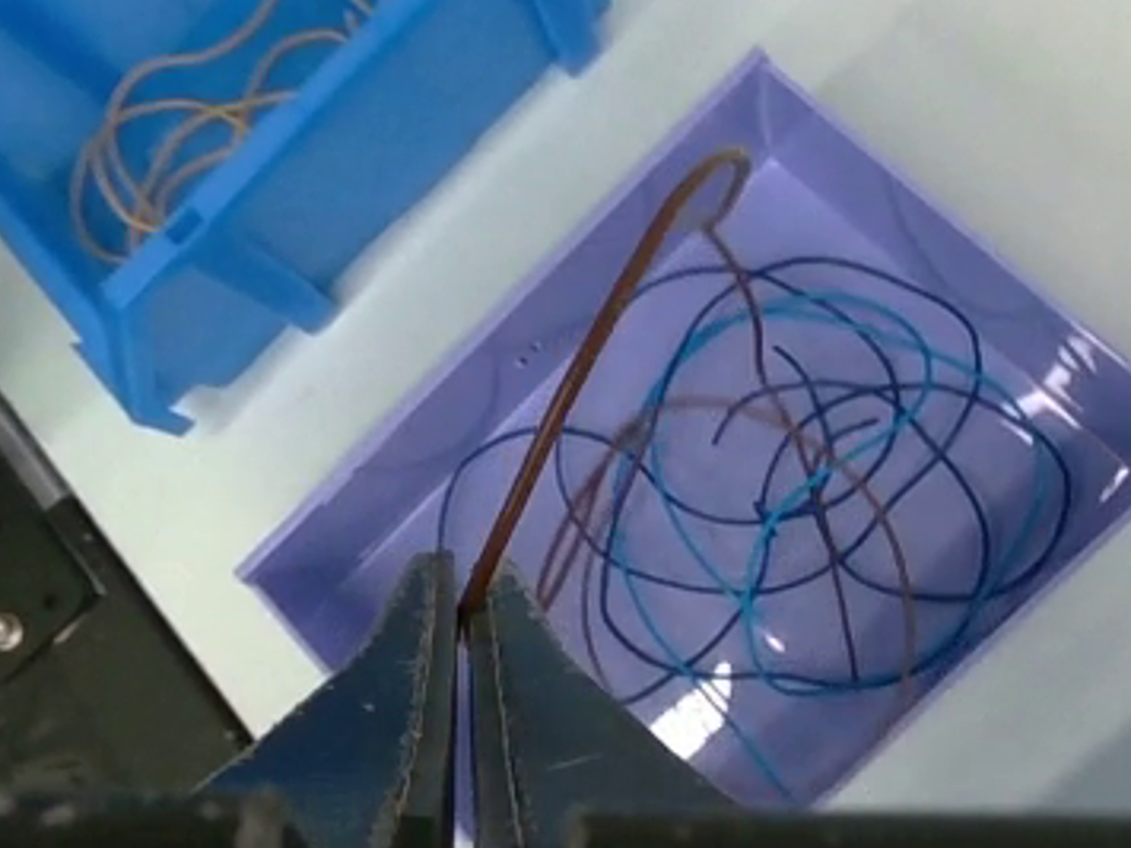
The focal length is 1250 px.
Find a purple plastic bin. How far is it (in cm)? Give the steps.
Pixel: (1065, 443)
Edge pixels: (514, 295), (921, 701)
Apparent size = √((921 − 514)² + (701 − 295)²) = 575 px
Real size ≈ 18.1 cm
Distance = focal length × real size ÷ apparent size = 1250 × 18.1 ÷ 575 = 39.3 cm
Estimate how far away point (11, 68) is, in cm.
45.6
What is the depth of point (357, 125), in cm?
39.1
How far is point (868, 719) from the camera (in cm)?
39.4
